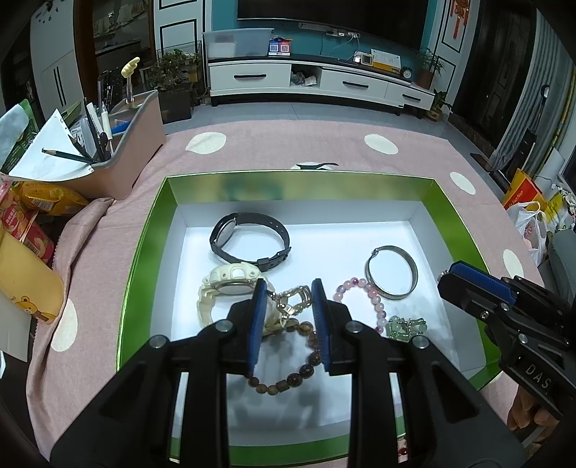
> closer one? point column 220, row 87 / point column 104, row 219
Return JSON.
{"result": "point column 104, row 219"}
> closer one? point column 192, row 330 / point column 401, row 348
Return JSON.
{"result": "point column 401, row 348"}
> closer one? point column 203, row 147 / point column 354, row 65
Return JSON.
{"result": "point column 203, row 147"}
> What is the distance between point column 220, row 87 and point column 354, row 65, measured point to point? Measure in inches. Round it. Return JSON.
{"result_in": 42}
> What's the straight distance from point column 203, row 147 over to point column 198, row 236? Measure in inches. Round it. Return JSON.
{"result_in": 7}
